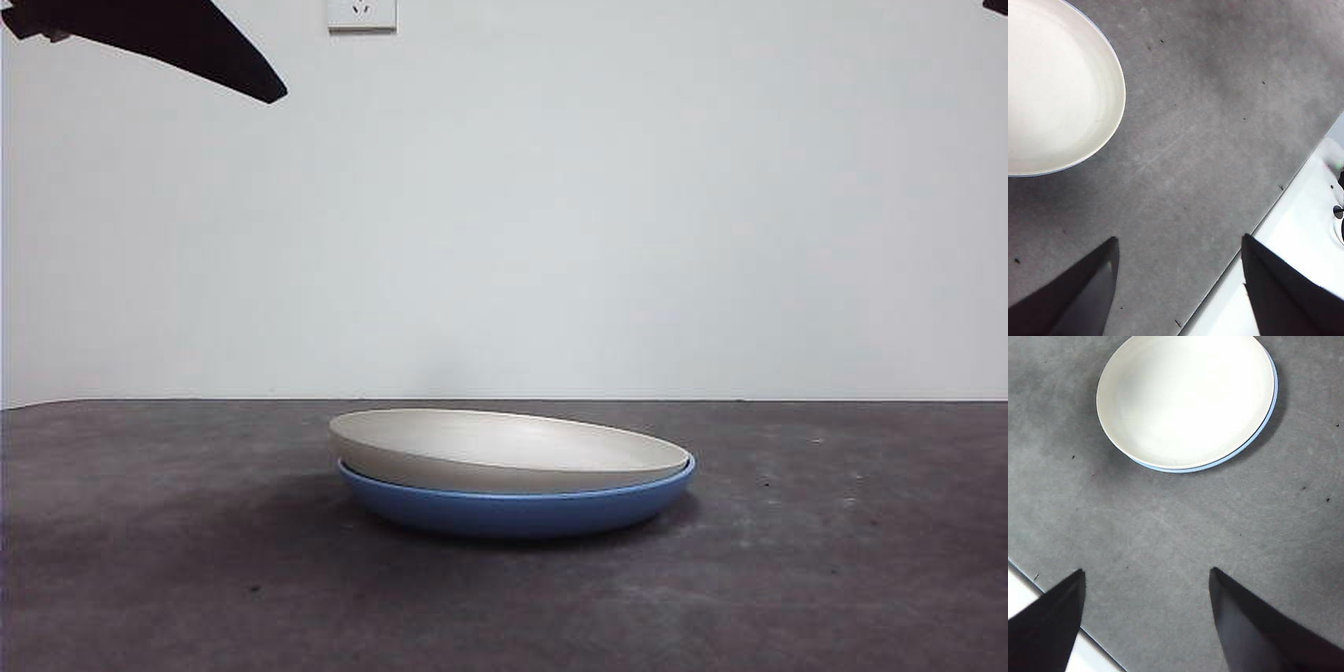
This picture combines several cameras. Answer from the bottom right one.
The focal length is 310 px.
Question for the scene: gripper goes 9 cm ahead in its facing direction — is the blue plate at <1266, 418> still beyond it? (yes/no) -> yes
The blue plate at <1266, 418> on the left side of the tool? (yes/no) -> no
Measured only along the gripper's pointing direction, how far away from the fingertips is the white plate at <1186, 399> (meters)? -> approximately 0.303 m
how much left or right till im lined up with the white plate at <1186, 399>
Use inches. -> 2.0 in right
